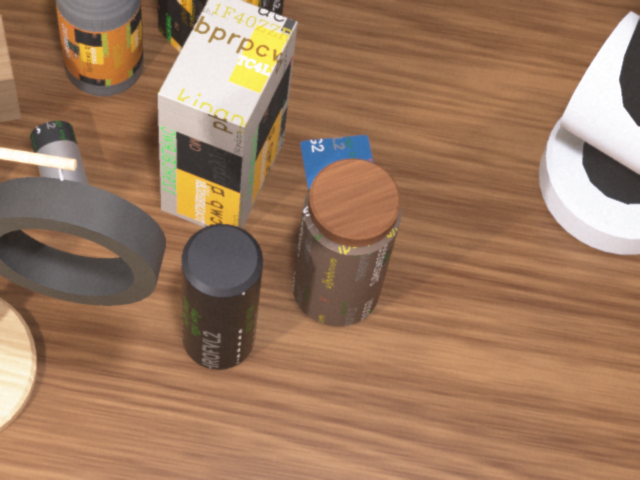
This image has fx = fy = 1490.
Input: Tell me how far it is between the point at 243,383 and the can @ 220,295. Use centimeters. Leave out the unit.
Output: 13.3
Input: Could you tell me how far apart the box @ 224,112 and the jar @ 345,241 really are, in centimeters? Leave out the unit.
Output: 11.6
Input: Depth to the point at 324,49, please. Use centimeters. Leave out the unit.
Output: 120.5
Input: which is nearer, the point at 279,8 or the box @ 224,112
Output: box @ 224,112
